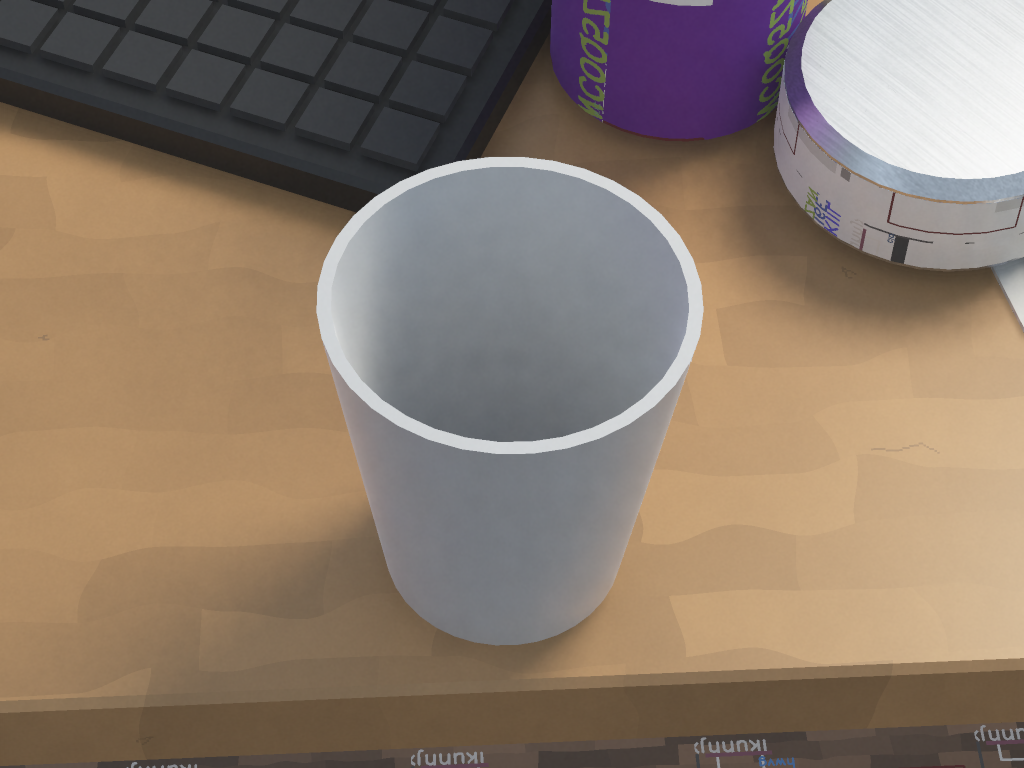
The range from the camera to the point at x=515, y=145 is 653 mm.
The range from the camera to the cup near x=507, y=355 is 562 mm.
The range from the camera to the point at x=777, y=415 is 598 mm.
